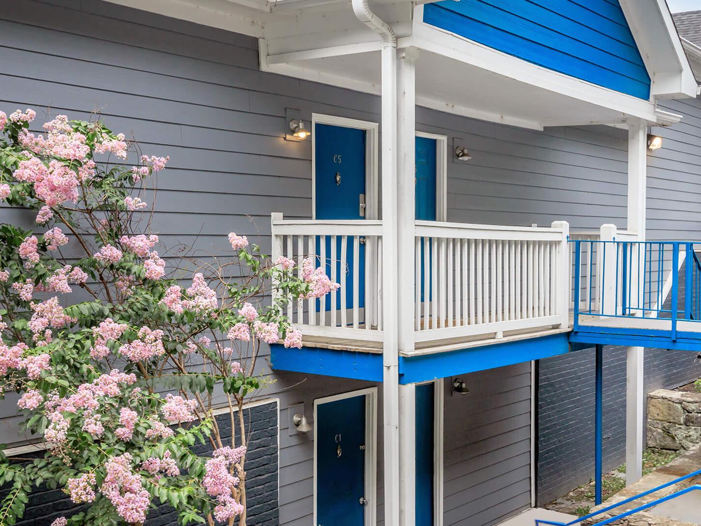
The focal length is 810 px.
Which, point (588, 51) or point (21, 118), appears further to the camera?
point (588, 51)

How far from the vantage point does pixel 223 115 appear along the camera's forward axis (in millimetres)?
6542

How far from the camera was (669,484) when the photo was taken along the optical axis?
7224 mm

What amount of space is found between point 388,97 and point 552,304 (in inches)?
126

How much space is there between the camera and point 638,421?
9639 mm

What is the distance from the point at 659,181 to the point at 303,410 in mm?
8204

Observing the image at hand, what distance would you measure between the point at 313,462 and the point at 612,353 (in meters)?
6.90

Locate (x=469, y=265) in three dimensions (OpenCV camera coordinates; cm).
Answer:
(102, 2, 695)

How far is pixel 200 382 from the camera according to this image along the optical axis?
5048 millimetres

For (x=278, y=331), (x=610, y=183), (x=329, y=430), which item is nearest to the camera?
(x=278, y=331)

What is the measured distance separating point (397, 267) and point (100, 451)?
265cm

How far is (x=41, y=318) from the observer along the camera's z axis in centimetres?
443

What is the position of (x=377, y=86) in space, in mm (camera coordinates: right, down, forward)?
(268, -1768, 8088)

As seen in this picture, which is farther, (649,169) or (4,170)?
(649,169)

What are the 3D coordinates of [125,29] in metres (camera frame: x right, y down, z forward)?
(-1.63, -1.70, 5.88)

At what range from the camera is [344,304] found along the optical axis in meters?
6.38

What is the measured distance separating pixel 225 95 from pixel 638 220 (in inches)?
214

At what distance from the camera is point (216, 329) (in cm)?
594

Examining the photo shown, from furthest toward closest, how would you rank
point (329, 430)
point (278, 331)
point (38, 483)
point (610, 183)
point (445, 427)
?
1. point (610, 183)
2. point (445, 427)
3. point (329, 430)
4. point (278, 331)
5. point (38, 483)

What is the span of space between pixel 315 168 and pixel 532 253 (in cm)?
223

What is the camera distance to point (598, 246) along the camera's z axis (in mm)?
10653

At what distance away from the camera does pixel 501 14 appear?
23.5ft

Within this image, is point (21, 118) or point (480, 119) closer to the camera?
point (21, 118)
